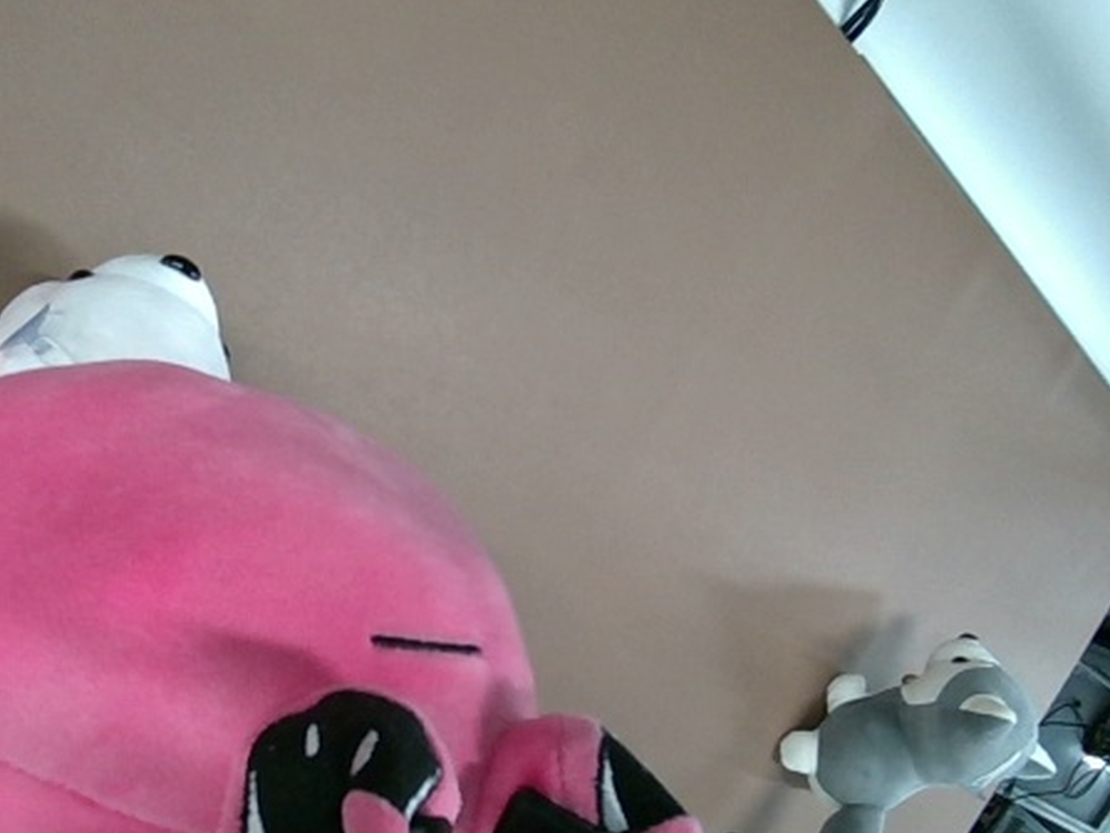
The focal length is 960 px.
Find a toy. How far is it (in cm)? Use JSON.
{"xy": [957, 725], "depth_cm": 79.5}
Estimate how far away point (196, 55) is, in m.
0.47
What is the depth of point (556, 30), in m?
0.55
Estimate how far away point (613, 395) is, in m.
0.67
